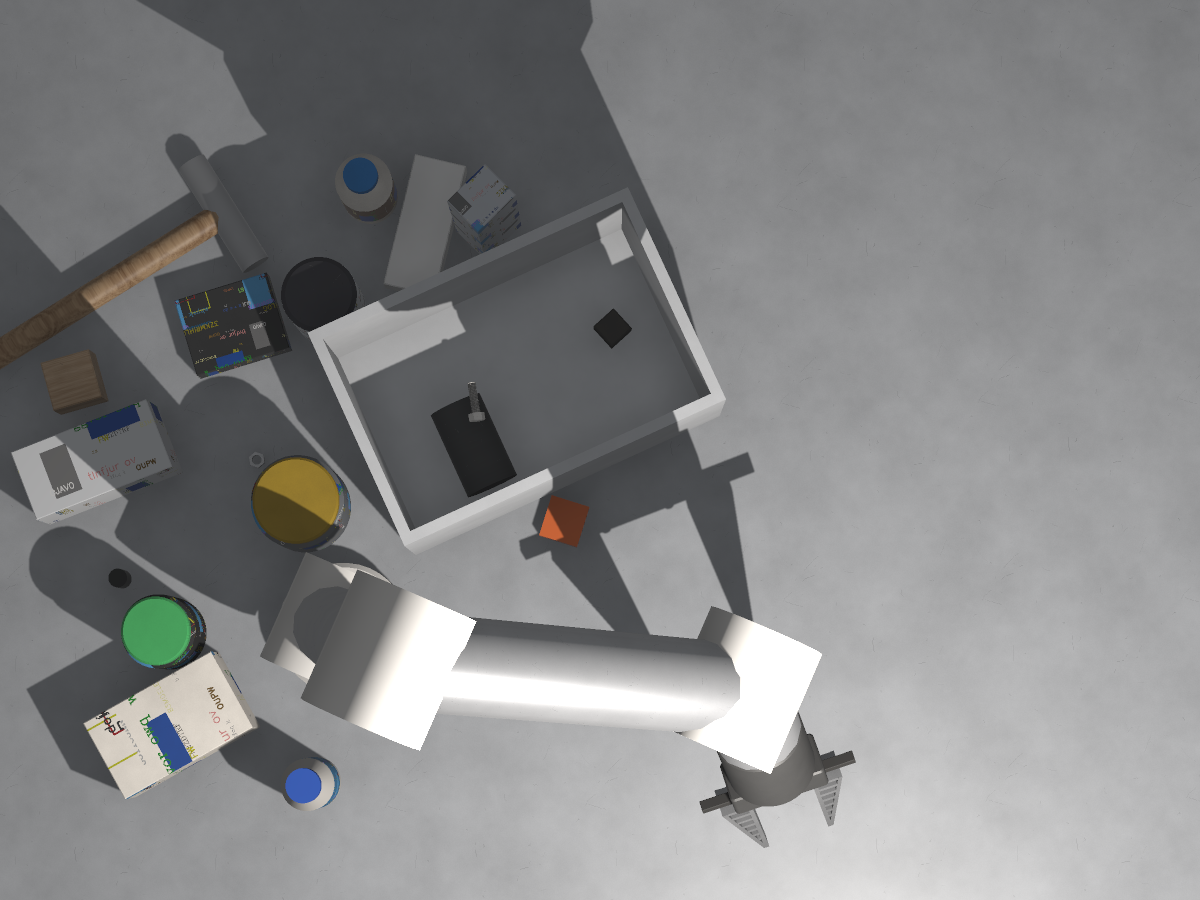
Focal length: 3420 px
From the lens, the block near (564, 521) is about 3.0 m away.
The camera sees the cube near (612, 328) at a depth of 3.1 m.
Along the camera's viewing axis, the can near (319, 293) is 3.0 m out.
As far as I can tell, the bottle near (310, 783) is 2.9 m from the camera.
From the cube near (612, 328) to the block near (564, 521) it is 0.2 m.
